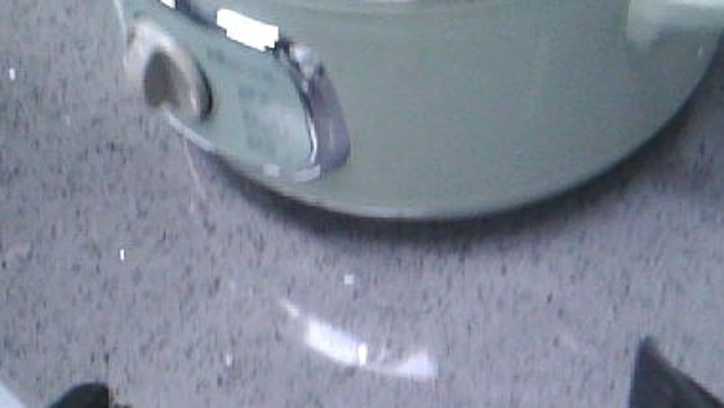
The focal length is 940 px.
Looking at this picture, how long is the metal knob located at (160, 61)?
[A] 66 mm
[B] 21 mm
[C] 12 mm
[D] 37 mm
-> D
